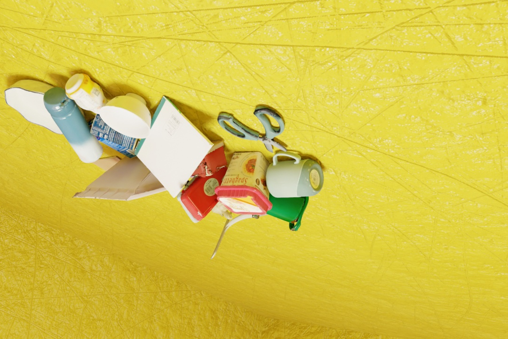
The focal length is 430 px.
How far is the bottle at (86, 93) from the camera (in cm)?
94.2
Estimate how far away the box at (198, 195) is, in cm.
104.3
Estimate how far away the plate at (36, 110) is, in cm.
108.7
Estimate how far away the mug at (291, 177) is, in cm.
96.4
